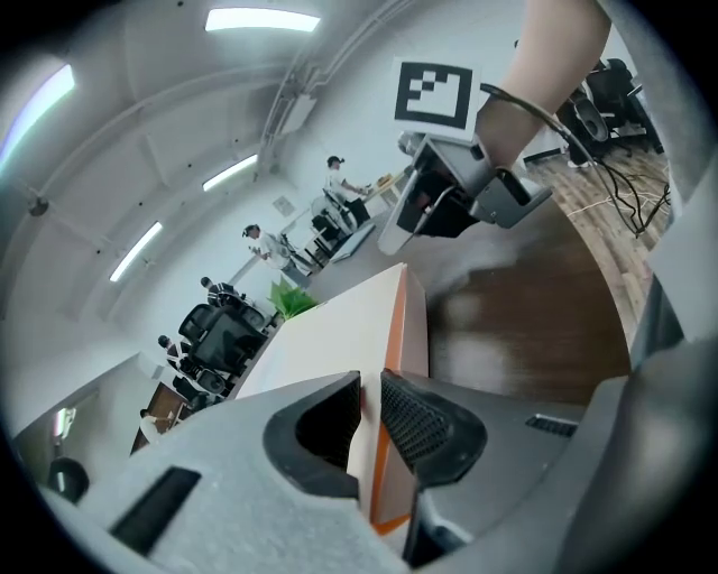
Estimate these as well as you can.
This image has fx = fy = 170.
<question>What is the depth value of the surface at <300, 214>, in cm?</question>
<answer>451.7 centimeters</answer>
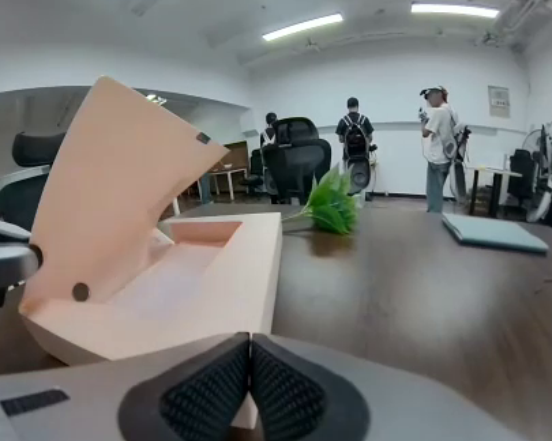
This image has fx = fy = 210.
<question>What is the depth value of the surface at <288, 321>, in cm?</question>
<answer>20.1 centimeters</answer>
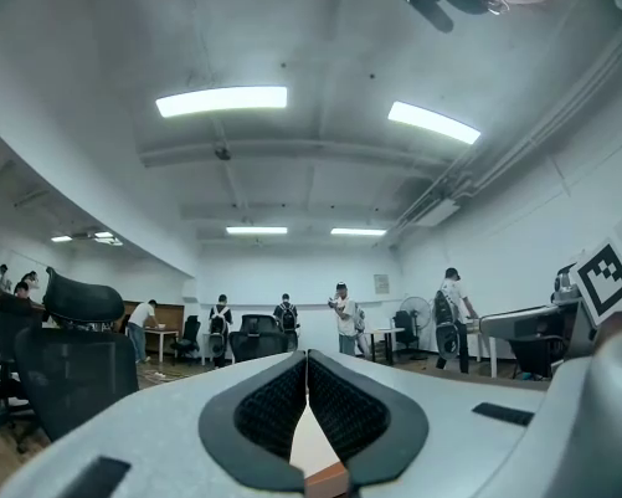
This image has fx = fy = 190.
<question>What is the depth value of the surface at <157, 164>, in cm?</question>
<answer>235.3 centimeters</answer>
